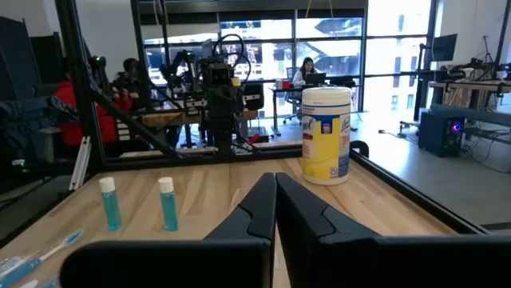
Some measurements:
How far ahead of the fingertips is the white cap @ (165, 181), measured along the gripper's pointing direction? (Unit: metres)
0.28m
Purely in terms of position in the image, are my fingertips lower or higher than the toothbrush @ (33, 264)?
higher
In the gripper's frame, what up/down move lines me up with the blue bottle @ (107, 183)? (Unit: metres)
0.17m down
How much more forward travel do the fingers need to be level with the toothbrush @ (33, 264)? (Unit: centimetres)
19cm
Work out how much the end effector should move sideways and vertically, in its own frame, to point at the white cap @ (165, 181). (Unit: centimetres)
16cm left and 16cm down
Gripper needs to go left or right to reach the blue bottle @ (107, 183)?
left
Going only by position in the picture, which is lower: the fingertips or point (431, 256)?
point (431, 256)
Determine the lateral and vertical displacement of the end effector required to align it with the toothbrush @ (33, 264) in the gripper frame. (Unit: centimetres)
33cm left and 24cm down
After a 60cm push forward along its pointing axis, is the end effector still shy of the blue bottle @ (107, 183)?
no
